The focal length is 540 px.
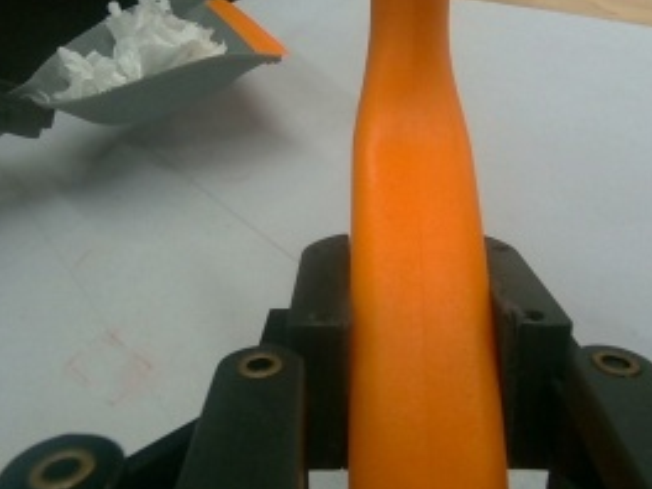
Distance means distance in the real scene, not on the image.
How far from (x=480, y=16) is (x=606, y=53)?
123 mm

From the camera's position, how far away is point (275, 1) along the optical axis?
58.4cm

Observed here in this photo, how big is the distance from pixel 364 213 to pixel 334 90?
33.3 centimetres

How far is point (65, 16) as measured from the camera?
3.434 feet

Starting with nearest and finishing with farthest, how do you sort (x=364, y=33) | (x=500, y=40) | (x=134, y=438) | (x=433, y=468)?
(x=433, y=468) → (x=134, y=438) → (x=500, y=40) → (x=364, y=33)

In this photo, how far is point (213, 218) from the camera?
0.327 metres

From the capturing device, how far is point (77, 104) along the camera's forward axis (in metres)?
0.333

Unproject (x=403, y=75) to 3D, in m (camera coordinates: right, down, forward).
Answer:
(0.016, -0.034, 0.106)

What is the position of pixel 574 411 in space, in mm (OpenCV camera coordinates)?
(32, 22, 67)

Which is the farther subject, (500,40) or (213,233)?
(500,40)

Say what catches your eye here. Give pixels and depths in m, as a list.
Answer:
- orange plastic brush handle (423, 324): 0.081 m

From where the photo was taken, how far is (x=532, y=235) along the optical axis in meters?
0.252

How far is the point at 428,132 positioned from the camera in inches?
3.86

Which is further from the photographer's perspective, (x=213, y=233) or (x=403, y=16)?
(x=213, y=233)

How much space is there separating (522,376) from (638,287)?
0.576 feet

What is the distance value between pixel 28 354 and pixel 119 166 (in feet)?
0.538

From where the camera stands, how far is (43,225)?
1.198 feet

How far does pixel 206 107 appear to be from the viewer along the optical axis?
43.6 cm
